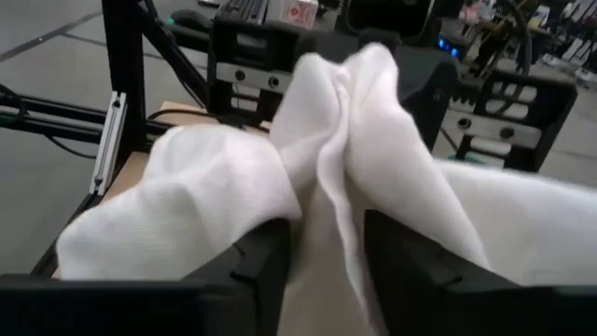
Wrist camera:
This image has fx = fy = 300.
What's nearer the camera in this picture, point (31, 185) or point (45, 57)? Point (31, 185).
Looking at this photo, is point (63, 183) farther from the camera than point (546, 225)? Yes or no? Yes.
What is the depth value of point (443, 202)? Around 7.4 cm.
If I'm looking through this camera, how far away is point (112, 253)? Around 8.9 cm.
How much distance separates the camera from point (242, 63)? Around 17.8 cm.
